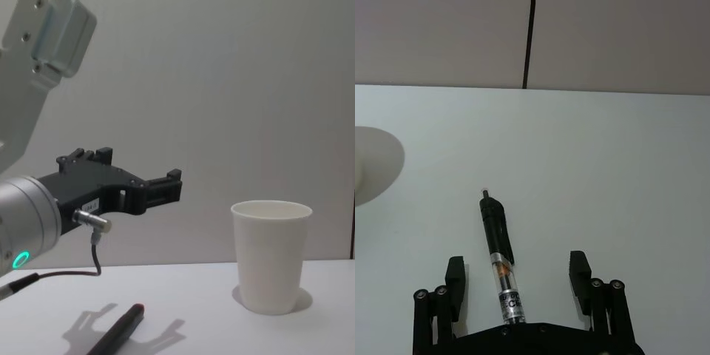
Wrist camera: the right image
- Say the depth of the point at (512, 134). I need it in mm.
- Approximately 264 mm
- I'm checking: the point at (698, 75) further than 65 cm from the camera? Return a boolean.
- False
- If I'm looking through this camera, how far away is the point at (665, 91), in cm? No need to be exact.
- Approximately 33 cm
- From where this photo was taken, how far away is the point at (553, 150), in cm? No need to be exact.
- Approximately 26 cm
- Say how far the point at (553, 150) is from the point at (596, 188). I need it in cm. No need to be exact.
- Approximately 5 cm
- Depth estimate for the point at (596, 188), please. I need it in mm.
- Approximately 235 mm
